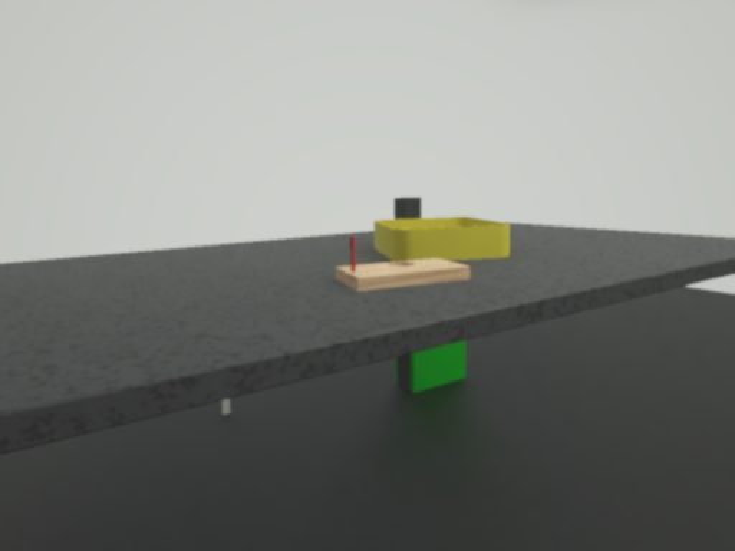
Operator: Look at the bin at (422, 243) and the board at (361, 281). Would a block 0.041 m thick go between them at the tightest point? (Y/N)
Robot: Y
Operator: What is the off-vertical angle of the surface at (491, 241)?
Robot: roughly 0 degrees
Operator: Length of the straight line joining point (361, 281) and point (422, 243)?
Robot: roughly 0.265 m
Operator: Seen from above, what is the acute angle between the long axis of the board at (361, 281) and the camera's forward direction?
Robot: roughly 69 degrees
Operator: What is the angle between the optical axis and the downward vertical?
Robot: roughly 80 degrees
